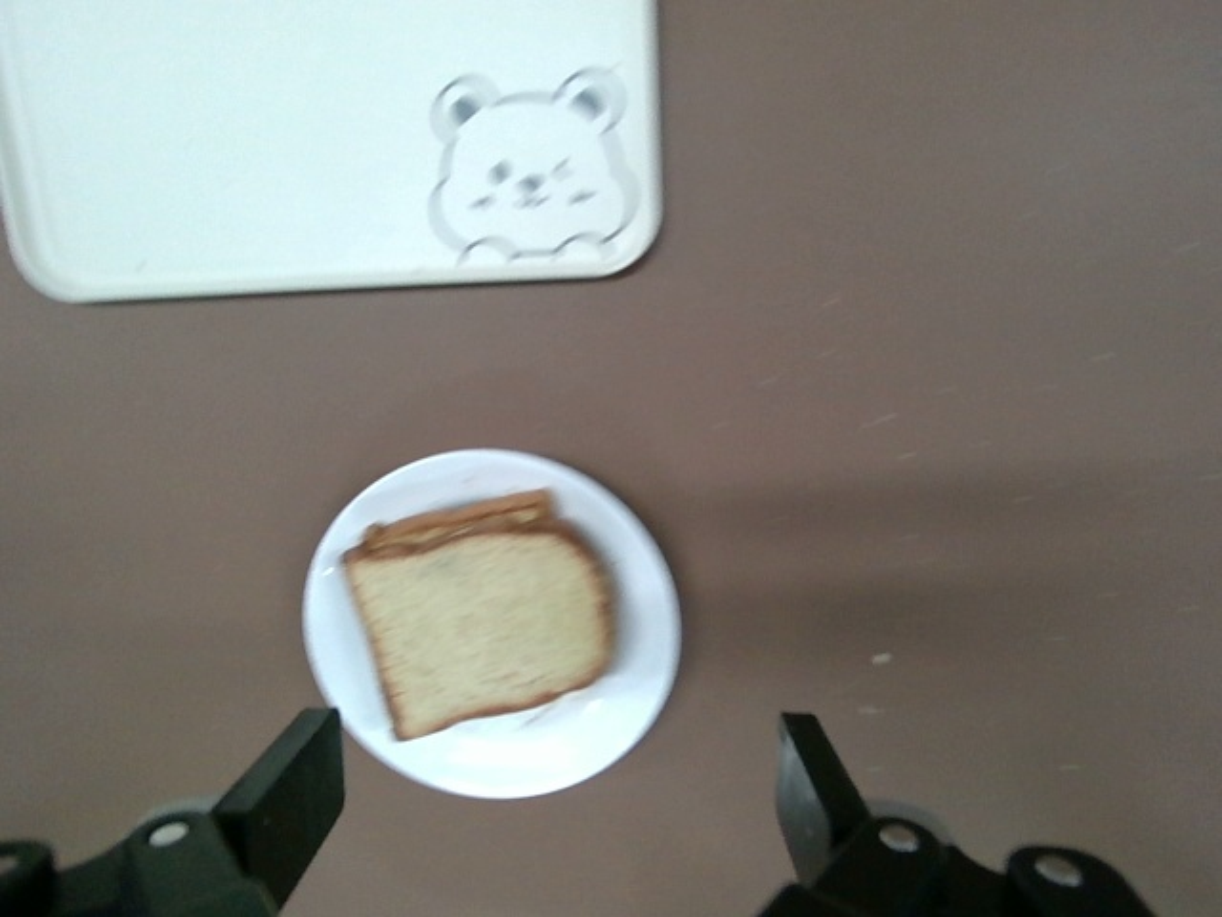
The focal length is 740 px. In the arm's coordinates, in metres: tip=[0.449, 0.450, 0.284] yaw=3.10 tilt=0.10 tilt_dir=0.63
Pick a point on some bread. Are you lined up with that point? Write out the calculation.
Bread: pixel (482, 597)
Spot straight below the gripper: (630, 473)
Offset right in the image ≈ -0.081 m
Offset up in the image ≈ -0.058 m
Image right, in the arm's axes = (cos(yaw), sin(yaw)) = (cos(3.10), sin(3.10)) = (-0.999, 0.042)
Image up, in the arm's axes = (-sin(yaw), cos(yaw)) = (-0.042, -0.999)
Move = offset right * image right + offset up * image up = -0.081 * (-0.999, 0.042) + (-0.058) * (-0.042, -0.999) = (0.083, 0.055) m
New position = tip + move = (0.449, 0.450) + (0.083, 0.055) = (0.532, 0.505) m
Length of the move = sqrt(0.083^2 + 0.055^2) = 0.100 m
Lined up (within 0.02 m)? 0.100 >= 0.02, so no
